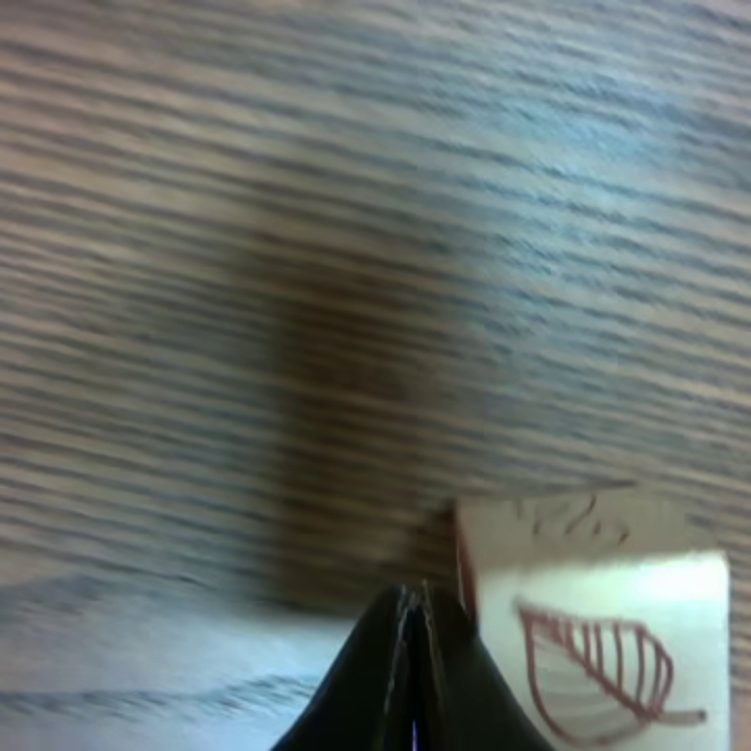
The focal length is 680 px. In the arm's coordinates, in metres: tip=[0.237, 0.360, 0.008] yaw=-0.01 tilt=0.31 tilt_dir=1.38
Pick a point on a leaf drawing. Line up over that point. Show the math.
Leaf drawing: pixel (599, 664)
Spot straight below the gripper: (405, 576)
Error right in the picture ~ 0.023 m
Error up in the picture ~ 0.000 m
Picture right, in the arm's axes = (cos(yaw), sin(yaw)) = (cos(-0.01), sin(-0.01)) = (1.000, -0.010)
Picture up, in the arm's axes = (-sin(yaw), cos(yaw)) = (0.010, 1.000)
Move = error right * picture right + error up * picture up = 0.023 * (1.000, -0.010) + 0.000 * (0.010, 1.000) = (0.023, 0.000) m
Target = tip + move = (0.237, 0.360) + (0.023, 0.000) = (0.260, 0.360) m
Distance to move = sqrt(0.023**2 + 0.000**2) = 0.023 m
Lined up before the move (within 0.02 m)? 0.023 >= 0.02, so no
